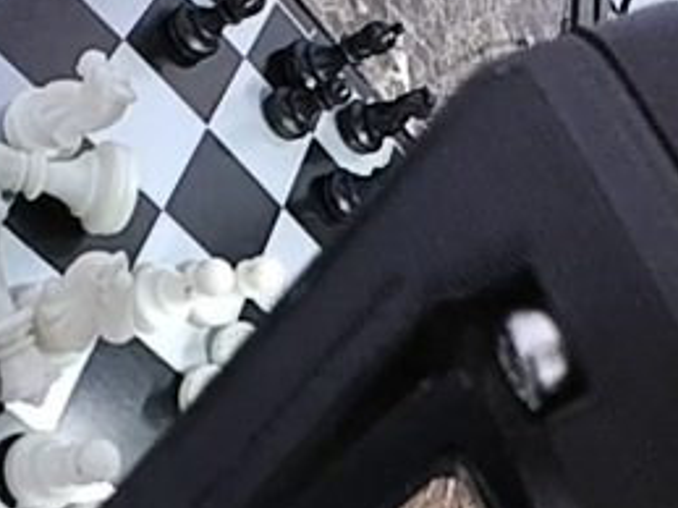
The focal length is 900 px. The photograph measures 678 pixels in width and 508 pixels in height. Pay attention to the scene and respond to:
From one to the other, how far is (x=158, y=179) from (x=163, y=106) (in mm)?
21

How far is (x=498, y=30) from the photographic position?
1.483 ft

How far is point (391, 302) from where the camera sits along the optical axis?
6.1cm

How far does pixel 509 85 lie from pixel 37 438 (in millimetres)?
128

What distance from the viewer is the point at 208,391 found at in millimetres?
66

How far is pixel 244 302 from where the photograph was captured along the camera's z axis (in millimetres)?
221

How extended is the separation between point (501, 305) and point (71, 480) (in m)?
0.11

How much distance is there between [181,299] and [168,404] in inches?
0.94

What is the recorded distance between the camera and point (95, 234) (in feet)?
0.60

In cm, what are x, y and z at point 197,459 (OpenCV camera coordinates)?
(-1.0, 1.5, 6.4)

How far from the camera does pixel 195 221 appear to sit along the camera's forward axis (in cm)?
21.6

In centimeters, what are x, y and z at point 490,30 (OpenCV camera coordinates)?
(7.7, -11.4, 44.4)

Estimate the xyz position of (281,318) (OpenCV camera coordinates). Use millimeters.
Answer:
(-4, 5, 64)

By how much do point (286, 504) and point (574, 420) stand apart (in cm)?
2.4

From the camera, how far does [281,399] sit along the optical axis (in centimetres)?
6.3

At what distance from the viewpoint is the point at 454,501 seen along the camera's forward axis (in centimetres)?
30.3

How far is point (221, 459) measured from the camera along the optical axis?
6.4 cm

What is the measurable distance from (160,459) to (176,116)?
0.544ft
